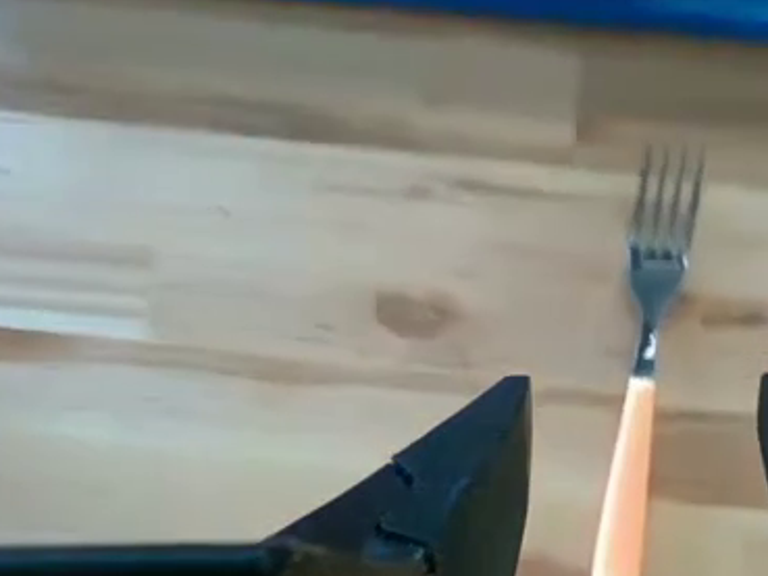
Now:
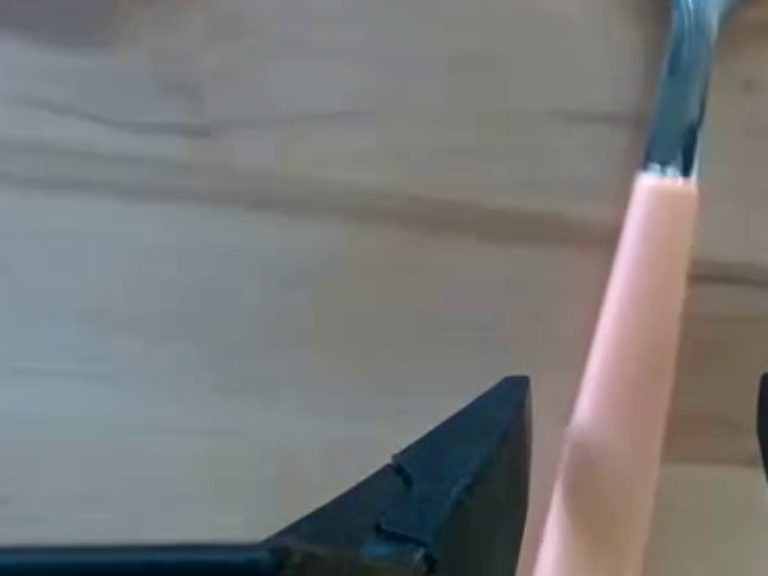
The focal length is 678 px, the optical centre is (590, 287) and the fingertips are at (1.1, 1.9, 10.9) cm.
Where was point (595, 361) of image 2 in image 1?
[615, 463]
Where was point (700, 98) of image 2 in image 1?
[655, 344]
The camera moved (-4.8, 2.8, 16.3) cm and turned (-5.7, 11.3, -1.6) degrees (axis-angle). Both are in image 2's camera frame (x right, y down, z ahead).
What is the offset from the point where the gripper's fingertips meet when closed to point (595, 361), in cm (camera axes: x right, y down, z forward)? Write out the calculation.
In image 1: (615, 463)
Lens distortion: small
Corrected for the turn = (615, 463) rotated by (5.7, -11.3, 1.6) degrees = (477, 393)
Shift in x = 477 − 595 = -118 px
Pixels from centre = 477 − 590 = -113 px
Depth = (focal length × move right − pixels from centre × move ahead) / shift = (678 × (-4.8) − (-113) × 16.3) / (-118) = (-3254.4 − (-1841.9)) / (-118) = -1412.5 / (-118) = 12.0 cm
Right of the camera = (x − centre x) × depth / focal length = (595 − 590) × 12.0 / 678 = 0.1 cm
Down from the camera = (y − centre y) × depth / focal length = (361 − 287) × 12.0 / 678 = 1.3 cm
Offset = (right, down, depth) − fingertips = (0.1, 1.3, 12.0) − (1.1, 1.9, 10.9) = (-1.0, -0.6, 1.1) cm
Between the fingers? maybe
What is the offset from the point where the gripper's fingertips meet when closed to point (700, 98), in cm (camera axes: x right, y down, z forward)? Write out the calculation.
In image 1: (655, 344)
Lens distortion: small
Corrected for the turn = (655, 344) rotated by (5.7, -11.3, 1.6) degrees = (520, 276)
Shift in x = 520 − 700 = -180 px
Pixels from centre = 520 − 590 = -70 px
Depth = (focal length × move right − pixels from centre × move ahead) / shift = (678 × (-4.8) − (-70) × 16.3) / (-180) = (-3254.4 − (-1141)) / (-180) = -2113.4 / (-180) = 11.7 cm
Right of the camera = (x − centre x) × depth / focal length = (700 − 590) × 11.7 / 678 = 1.9 cm
Down from the camera = (y − centre y) × depth / focal length = (98 − 287) × 11.7 / 678 = -3.3 cm
Offset = (right, down, depth) − fingertips = (1.9, -3.3, 11.7) − (1.1, 1.9, 10.9) = (0.8, -5.2, 0.8) cm
Between the fingers? no
